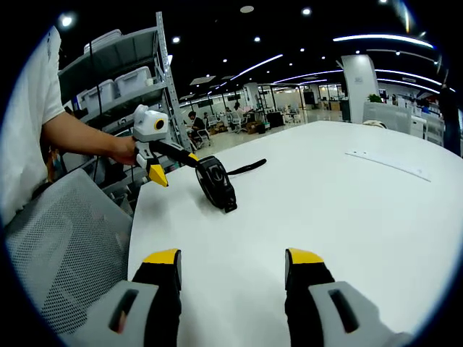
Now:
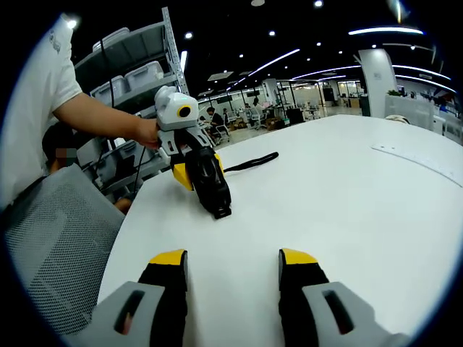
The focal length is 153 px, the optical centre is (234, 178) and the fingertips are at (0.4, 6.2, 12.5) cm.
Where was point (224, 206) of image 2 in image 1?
[231, 202]
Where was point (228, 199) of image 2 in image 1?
[234, 197]
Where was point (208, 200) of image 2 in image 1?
[218, 199]
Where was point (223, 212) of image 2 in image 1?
[230, 209]
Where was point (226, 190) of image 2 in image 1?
[232, 190]
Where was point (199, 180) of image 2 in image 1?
[211, 183]
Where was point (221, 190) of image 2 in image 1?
[228, 190]
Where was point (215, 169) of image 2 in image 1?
[223, 174]
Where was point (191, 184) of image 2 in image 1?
[203, 187]
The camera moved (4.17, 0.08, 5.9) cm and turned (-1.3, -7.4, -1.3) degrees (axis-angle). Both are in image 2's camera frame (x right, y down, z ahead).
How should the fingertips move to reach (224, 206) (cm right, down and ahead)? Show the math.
Match in image 1: (231, 202)
Lens distortion: small
Without the rotation = (231, 202) rotated by (1.3, 7.4, 1.3) degrees = (250, 199)
Disparity in x = 250 - 224 = 26 px
Pixels from centre = 250 - 234 = 16 px
Depth = (focal length × move right - pixels from centre × move ahead) / disparity = (153 × 4.17 - 16 × 5.9) / 26 = (638.01 - 94.4) / 26 = 543.61 / 26 = 20.9 cm
Right of the camera = (x - centre x) × depth / focal length = (224 - 234) × 20.9 / 153 = -1.4 cm
Down from the camera = (y - centre y) × depth / focal length = (206 - 178) × 20.9 / 153 = 3.8 cm
Offset = (right, down, depth) - fingertips = (-1.4, 3.8, 20.9) - (0.4, 6.2, 12.5) = (-1.8, -2.4, 8.4) cm
If I closed now, would that point be between the fingertips? no
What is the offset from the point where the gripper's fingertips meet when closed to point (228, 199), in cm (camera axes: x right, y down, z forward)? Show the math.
Match in image 1: (234, 197)
Lens distortion: small
Without the rotation = (234, 197) rotated by (1.3, 7.4, 1.3) degrees = (253, 194)
Disparity in x = 253 - 228 = 25 px
Pixels from centre = 253 - 234 = 19 px
Depth = (focal length × move right - pixels from centre × move ahead) / disparity = (153 × 4.17 - 19 × 5.9) / 25 = (638.01 - 112.1) / 25 = 525.91 / 25 = 21.0 cm
Right of the camera = (x - centre x) × depth / focal length = (228 - 234) × 21.0 / 153 = -0.8 cm
Down from the camera = (y - centre y) × depth / focal length = (199 - 178) × 21.0 / 153 = 2.9 cm
Offset = (right, down, depth) - fingertips = (-0.8, 2.9, 21.0) - (0.4, 6.2, 12.5) = (-1.2, -3.3, 8.5) cm
If I closed now, would that point be between the fingertips? no
